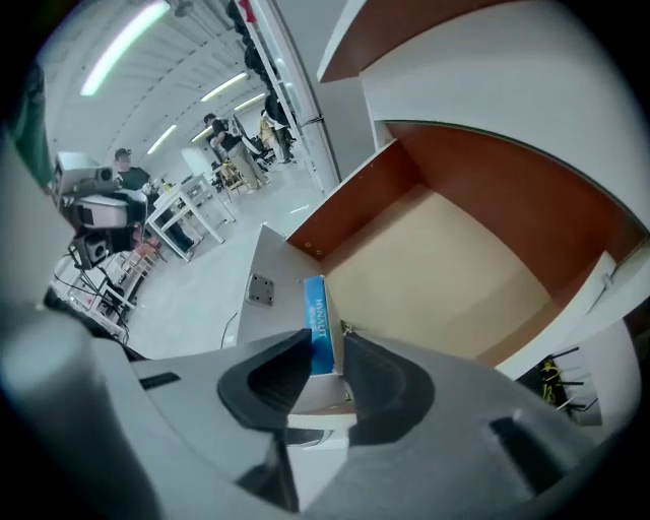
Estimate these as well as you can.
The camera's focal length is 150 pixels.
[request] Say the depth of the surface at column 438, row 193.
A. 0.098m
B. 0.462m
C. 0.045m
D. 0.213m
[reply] D
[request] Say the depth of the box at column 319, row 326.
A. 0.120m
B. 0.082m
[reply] A
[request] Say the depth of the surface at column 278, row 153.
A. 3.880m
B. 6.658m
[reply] A
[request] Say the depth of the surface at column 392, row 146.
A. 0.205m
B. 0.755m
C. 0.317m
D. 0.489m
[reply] A
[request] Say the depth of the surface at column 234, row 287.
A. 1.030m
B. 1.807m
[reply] A
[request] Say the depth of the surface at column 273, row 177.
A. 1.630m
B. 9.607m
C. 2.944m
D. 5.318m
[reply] C
